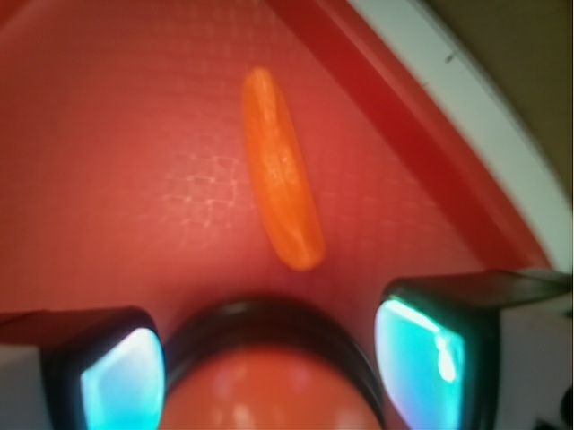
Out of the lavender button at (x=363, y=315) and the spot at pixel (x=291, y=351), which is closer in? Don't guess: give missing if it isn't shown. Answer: missing
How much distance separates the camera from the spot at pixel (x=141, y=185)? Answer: 12.3 centimeters.
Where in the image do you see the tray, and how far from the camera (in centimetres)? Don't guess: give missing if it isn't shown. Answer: (x=135, y=133), 12.3 centimeters
